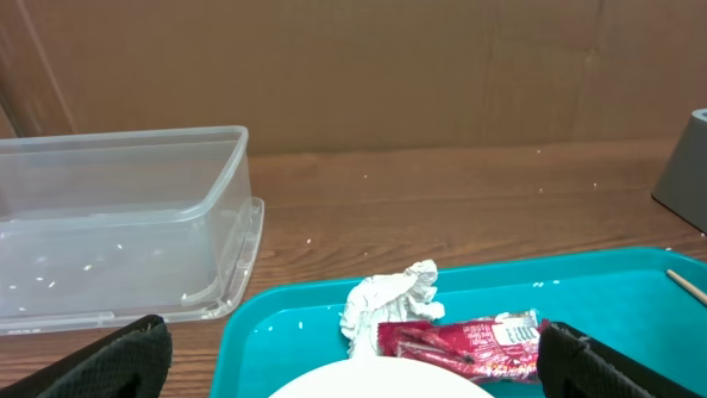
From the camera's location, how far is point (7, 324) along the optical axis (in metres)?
0.319

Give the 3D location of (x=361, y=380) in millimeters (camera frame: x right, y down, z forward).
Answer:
(5, 114, 242)

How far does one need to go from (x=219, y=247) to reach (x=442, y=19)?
42.0 centimetres

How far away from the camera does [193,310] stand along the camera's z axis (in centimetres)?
32.6

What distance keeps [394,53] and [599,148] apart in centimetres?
34.8

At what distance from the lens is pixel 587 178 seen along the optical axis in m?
0.512

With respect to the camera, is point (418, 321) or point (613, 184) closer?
point (418, 321)

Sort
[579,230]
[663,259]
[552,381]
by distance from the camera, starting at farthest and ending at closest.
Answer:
[579,230], [663,259], [552,381]

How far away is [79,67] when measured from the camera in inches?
21.74

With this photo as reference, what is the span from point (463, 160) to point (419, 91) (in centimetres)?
12.1

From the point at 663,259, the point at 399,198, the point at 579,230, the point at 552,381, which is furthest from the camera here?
the point at 399,198

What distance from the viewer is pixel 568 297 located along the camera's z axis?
1.066 feet

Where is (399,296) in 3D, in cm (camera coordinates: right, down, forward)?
(3.4, 7.2, 28.9)

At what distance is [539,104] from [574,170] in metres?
0.121

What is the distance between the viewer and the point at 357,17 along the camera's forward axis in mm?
524

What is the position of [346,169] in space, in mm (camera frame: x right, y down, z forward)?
(-9, -42, 564)

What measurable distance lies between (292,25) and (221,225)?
33.0cm

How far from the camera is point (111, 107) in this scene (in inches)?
22.95

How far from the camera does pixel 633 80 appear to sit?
1.869ft

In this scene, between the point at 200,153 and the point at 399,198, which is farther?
the point at 399,198

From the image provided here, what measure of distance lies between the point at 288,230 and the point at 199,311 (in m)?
0.138

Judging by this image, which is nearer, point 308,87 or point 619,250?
point 619,250

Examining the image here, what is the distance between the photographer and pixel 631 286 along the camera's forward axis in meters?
0.331
